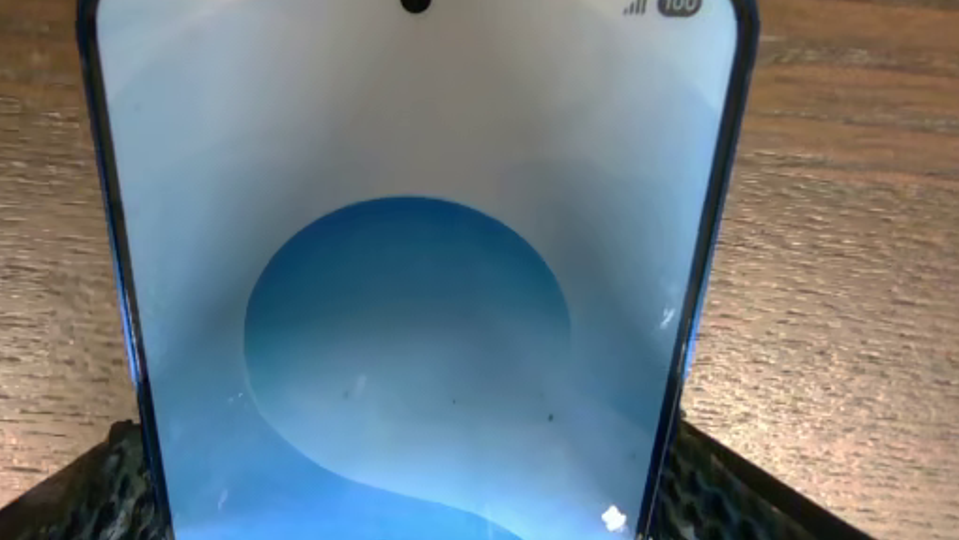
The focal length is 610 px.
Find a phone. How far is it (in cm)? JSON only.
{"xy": [416, 128], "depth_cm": 6.6}
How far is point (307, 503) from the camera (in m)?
0.085
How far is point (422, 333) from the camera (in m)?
0.075
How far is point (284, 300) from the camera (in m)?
0.073
